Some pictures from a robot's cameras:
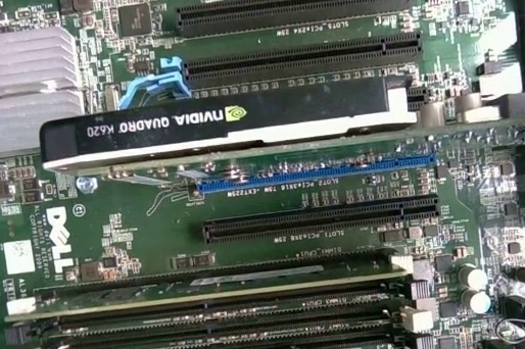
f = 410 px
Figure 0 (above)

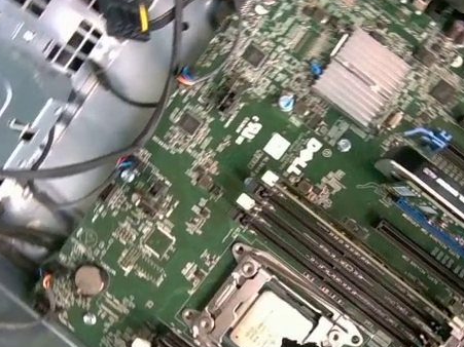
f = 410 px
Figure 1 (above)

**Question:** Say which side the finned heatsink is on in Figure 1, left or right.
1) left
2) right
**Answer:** 2) right

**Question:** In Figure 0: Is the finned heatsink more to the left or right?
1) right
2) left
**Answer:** 2) left

